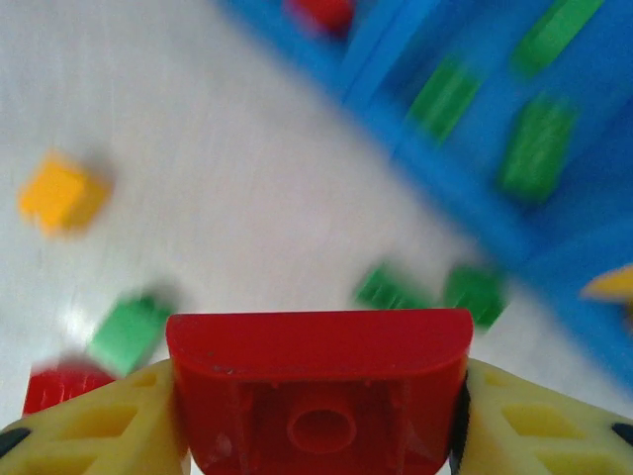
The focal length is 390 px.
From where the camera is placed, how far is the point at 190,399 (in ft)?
0.236

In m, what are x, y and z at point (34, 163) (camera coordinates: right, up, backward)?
(-0.196, 0.053, -0.272)

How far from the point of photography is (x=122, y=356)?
236 millimetres

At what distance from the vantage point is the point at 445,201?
0.781ft

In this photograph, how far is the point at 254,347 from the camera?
0.071 m

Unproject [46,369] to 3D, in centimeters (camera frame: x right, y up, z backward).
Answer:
(-17.0, -8.4, -24.7)

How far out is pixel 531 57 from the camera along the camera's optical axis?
0.264m

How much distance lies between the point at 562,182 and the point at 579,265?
0.096 meters

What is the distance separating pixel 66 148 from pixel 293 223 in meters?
0.169

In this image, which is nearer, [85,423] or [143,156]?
[85,423]

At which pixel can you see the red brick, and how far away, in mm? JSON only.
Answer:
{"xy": [318, 391], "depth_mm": 71}

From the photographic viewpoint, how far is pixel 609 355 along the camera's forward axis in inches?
8.94

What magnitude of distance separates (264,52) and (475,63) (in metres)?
0.154

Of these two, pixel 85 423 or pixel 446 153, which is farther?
pixel 446 153

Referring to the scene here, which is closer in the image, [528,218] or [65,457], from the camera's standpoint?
[65,457]

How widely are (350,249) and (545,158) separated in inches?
5.68

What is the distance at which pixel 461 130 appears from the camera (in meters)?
0.279

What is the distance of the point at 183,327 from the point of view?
0.077m
